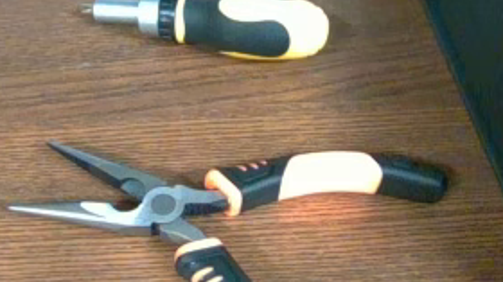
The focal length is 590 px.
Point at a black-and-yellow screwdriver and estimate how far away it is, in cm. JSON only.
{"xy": [216, 20], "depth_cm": 25.7}
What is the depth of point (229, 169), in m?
0.222
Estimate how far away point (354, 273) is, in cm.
21.5
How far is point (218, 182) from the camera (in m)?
0.219
